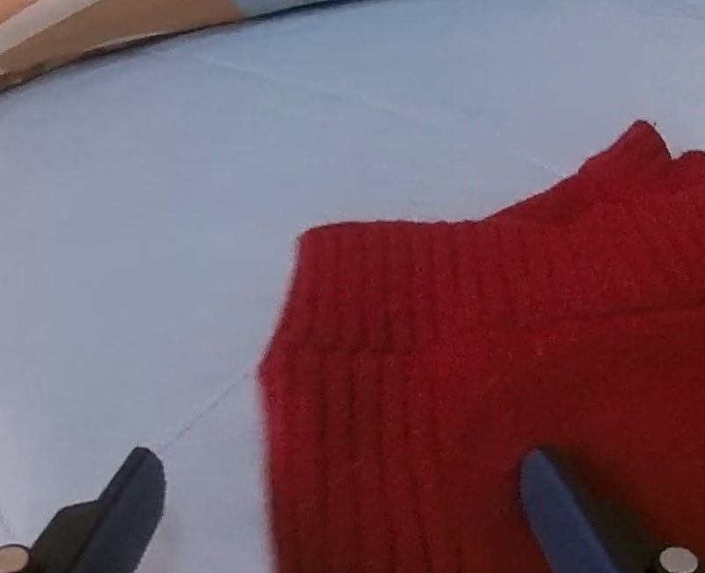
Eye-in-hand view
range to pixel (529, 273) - 14.9 cm
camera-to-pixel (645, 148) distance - 17.1 cm
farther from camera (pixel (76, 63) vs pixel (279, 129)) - Pixel (76, 63)
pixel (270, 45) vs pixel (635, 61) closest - Pixel (635, 61)
